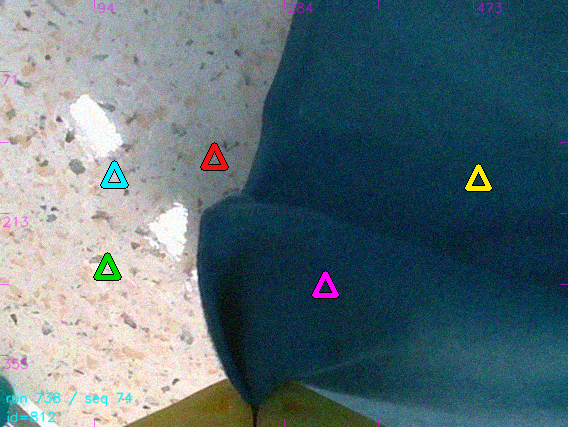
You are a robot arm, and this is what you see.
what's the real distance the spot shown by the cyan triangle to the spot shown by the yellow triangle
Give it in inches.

3.2

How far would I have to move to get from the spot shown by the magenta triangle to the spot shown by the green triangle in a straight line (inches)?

2.1

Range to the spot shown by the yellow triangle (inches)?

4.3

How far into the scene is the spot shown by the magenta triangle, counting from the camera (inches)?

4.2

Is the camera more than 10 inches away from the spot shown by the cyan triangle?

no

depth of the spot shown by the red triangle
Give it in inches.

4.4

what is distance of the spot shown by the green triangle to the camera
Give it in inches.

4.7

